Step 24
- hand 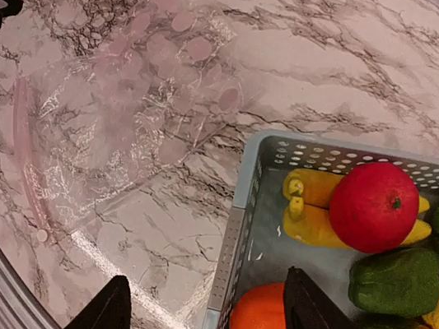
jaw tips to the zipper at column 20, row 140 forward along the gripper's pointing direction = 27.5 cm.
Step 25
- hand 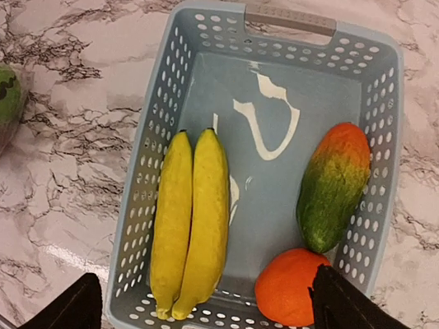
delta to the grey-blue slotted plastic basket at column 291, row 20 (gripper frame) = Right 7.5 cm / up 8.8 cm / forward 17.8 cm.
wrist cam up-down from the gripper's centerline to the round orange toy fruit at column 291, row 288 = Down 10.2 cm.
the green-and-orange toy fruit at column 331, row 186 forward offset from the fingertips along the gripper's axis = 11.9 cm.
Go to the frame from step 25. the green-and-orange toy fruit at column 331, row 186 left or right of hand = Right.
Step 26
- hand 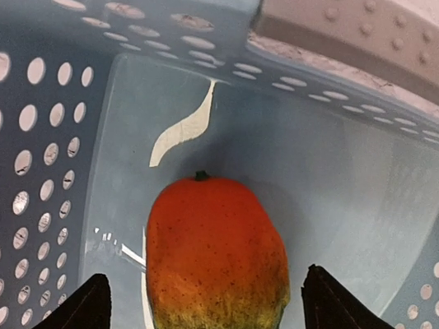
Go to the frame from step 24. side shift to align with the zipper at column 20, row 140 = Left 27.3 cm.
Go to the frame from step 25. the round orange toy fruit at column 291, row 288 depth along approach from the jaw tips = 6.8 cm.
